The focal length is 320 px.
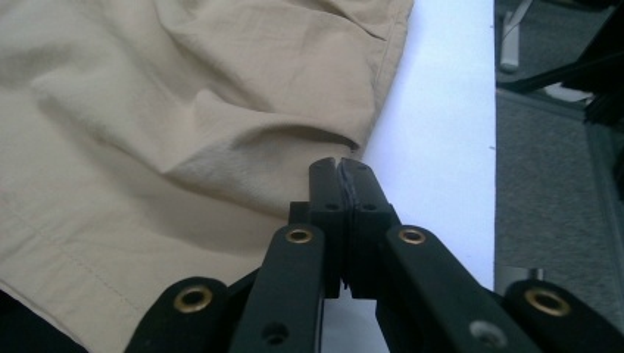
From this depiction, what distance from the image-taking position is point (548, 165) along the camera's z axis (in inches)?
40.71

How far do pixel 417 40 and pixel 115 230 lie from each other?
0.671ft

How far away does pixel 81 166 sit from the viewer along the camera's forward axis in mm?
141

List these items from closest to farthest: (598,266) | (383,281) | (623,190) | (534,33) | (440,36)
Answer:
(383,281) → (440,36) → (598,266) → (623,190) → (534,33)

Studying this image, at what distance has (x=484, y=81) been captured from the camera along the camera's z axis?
190mm

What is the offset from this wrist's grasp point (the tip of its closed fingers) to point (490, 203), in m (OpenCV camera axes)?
(0.070, 0.005, 0.028)

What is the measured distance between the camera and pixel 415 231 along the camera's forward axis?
73mm

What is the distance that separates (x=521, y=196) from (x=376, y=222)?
42.47 inches

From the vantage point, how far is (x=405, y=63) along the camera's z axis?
0.20 m

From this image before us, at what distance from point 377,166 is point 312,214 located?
0.255 ft

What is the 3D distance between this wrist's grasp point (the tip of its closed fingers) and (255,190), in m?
0.03

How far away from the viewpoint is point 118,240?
0.390 ft

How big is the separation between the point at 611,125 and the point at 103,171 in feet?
5.11

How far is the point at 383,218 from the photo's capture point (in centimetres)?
7.8

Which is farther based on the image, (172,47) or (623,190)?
(623,190)

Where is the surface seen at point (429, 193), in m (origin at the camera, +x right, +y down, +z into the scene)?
(0.052, 0.008, 0.143)

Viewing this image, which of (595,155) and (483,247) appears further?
(595,155)

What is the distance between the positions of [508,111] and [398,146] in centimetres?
125.0

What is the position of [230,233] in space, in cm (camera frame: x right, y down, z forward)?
(-3.2, 2.2, 12.6)

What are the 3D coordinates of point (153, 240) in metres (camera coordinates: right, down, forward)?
(-0.060, 0.024, 0.121)

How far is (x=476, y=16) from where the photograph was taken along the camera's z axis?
0.23m

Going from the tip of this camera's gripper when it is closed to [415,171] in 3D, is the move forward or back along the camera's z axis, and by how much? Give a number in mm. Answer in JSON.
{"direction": "forward", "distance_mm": 37}

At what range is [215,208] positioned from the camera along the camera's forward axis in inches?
5.08

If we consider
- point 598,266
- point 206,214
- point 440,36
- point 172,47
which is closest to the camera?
point 206,214

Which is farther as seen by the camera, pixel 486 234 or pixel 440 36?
pixel 440 36

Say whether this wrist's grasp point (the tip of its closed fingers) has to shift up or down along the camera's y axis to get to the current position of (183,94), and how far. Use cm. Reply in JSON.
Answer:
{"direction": "up", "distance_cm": 5.0}
